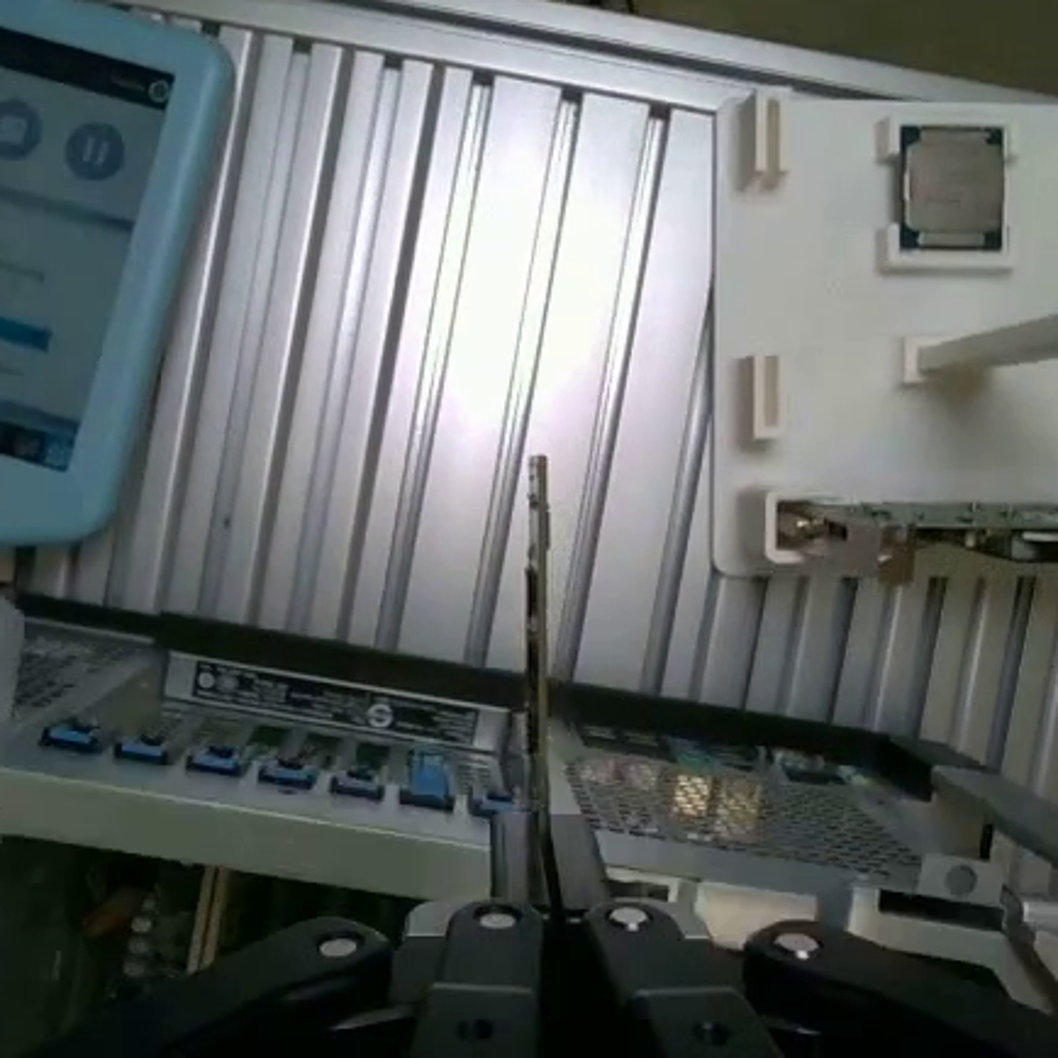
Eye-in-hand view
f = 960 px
Measuring x from the photo's centre, increasing to the left, is the square silver-lidded processor chip at <951, 166>'s horizontal error positive or negative? Answer: negative
To back away from the square silver-lidded processor chip at <951, 166>, should the gripper move toward the left or right side of the image? Answer: left
